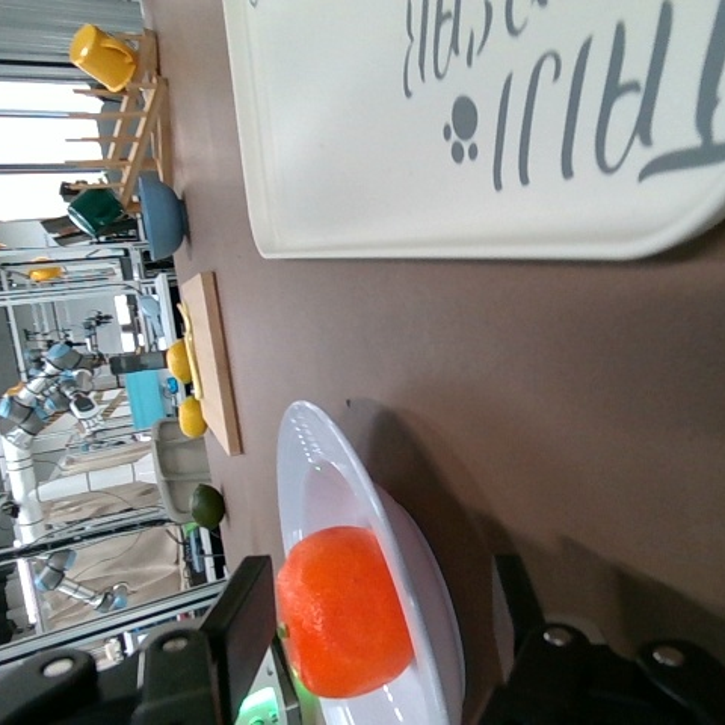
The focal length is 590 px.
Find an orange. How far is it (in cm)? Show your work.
Location: (348, 638)
Opposite edges: (315, 533), (362, 693)
Apparent span = √((362 - 315)² + (693 - 533)²) = 167 px
True span ≈ 6.5 cm
Depth = focal length · true span / apparent span = 590 · 6.5 / 167 = 23.0 cm
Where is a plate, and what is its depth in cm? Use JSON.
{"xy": [328, 490], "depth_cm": 31.2}
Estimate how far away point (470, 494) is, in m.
0.213
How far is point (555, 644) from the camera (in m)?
0.110
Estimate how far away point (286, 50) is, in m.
0.315
